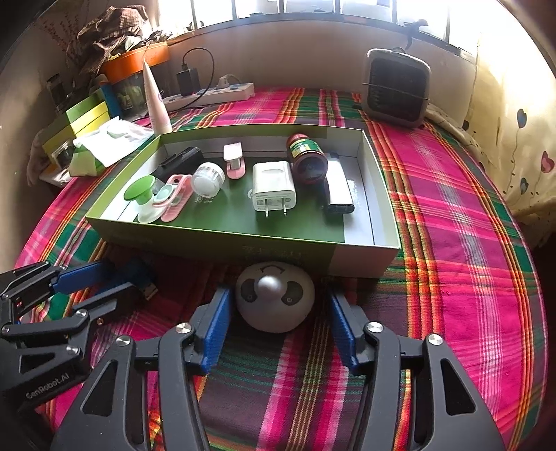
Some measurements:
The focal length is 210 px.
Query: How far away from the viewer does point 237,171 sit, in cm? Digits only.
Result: 19.2
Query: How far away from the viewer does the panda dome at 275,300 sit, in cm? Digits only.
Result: 10.6
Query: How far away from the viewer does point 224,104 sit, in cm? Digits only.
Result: 36.7
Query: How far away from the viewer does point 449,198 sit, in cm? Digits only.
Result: 17.5
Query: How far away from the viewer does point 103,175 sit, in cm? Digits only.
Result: 25.1
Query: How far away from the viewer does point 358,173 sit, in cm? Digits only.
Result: 19.5
